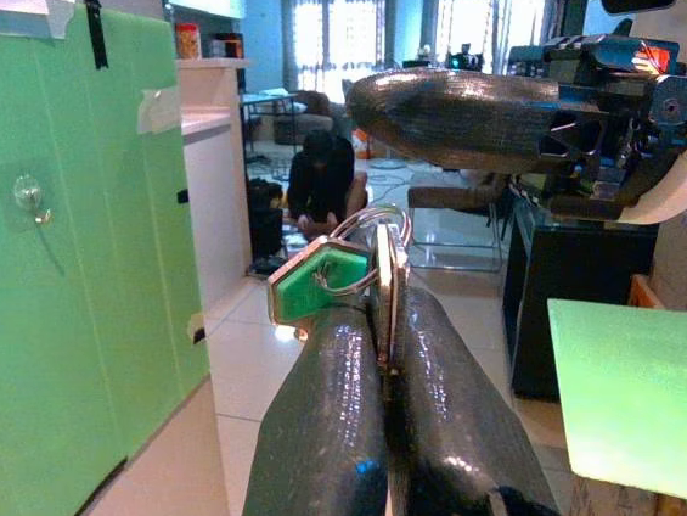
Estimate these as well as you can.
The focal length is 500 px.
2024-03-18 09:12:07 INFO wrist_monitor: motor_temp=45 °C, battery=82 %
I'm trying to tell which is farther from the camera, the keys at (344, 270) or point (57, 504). point (57, 504)
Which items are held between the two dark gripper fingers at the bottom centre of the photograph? Keys attached to a metal ring are held between the two dark gripper fingers.
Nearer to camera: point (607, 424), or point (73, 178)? point (73, 178)
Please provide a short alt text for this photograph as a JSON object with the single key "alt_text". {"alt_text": "A robotic gripper in an indoor room, with a second robot arm at the right and a person low to the floor in the background."}
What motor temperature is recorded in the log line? The recorded motor temperature is 45 °C.
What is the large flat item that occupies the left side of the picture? A green panel
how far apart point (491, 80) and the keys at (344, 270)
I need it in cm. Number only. 8.8
